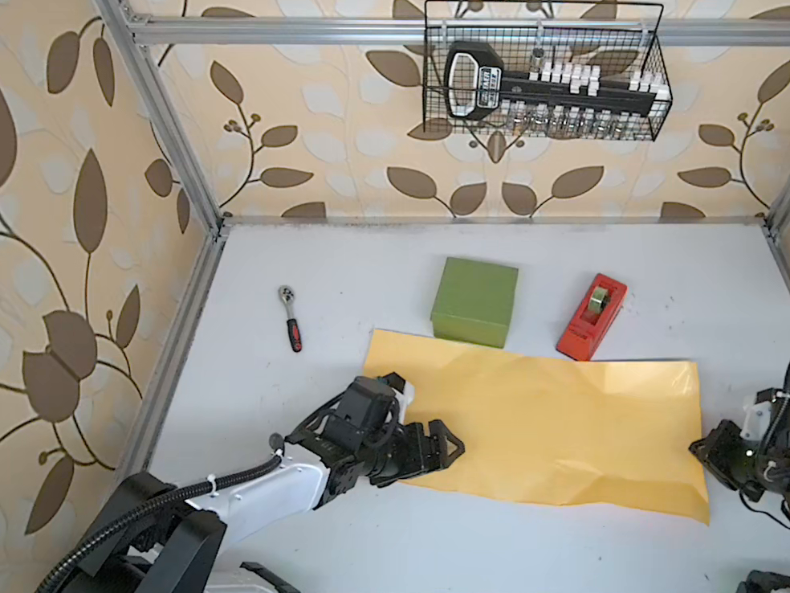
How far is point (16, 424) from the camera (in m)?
0.734
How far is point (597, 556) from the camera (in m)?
0.824
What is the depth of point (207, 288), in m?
1.141
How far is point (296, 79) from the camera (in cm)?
101.6
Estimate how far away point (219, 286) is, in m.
1.147
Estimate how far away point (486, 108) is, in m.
0.893
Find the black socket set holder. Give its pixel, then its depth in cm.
(478, 83), 85.2 cm
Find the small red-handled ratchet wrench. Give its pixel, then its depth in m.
(287, 295), 1.092 m
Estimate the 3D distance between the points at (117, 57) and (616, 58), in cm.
80.0
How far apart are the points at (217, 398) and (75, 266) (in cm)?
29.9
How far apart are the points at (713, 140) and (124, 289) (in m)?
1.075
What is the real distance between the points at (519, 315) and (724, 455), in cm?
41.6
